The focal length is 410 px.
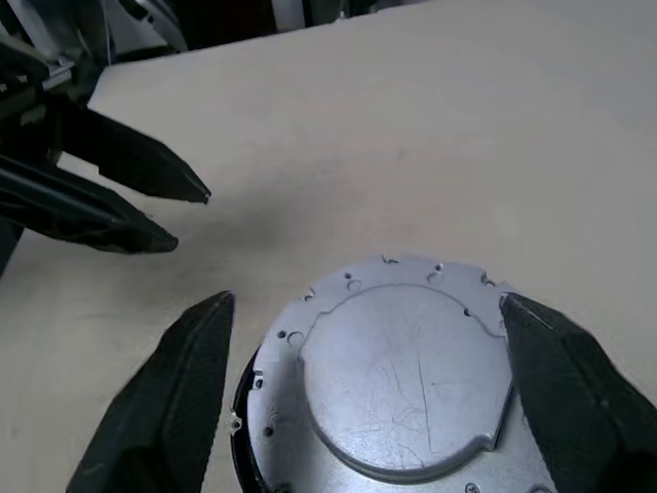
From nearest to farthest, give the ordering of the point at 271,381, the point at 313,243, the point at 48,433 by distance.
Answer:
the point at 271,381 → the point at 48,433 → the point at 313,243

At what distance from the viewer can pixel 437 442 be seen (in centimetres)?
8.1

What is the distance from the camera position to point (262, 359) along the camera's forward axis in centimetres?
10.5

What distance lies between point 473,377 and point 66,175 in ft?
0.439

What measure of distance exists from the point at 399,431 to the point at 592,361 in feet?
0.127

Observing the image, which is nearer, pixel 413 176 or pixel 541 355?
pixel 541 355

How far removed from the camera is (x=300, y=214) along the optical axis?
0.765 feet

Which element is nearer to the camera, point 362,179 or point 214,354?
point 214,354

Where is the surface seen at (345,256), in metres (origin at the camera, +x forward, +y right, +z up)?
(0.201, 0.011, -0.004)

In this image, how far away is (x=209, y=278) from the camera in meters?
0.201

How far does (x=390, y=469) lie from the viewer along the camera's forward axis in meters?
0.080

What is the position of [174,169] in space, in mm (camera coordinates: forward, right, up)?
(168, -62, 32)

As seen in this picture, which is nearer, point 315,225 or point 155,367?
point 155,367

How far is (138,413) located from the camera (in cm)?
6.3

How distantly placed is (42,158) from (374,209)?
0.154m

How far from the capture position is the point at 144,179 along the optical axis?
0.172 m

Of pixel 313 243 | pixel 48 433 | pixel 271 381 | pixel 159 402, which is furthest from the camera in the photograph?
pixel 313 243

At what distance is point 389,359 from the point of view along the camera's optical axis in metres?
0.096

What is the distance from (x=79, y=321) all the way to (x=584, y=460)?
0.675ft

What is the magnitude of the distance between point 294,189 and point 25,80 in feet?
0.467

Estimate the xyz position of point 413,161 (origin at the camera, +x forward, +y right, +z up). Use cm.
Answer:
(25.6, 5.7, 5.4)

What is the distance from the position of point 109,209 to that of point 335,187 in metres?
0.145

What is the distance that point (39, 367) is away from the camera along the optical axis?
177mm
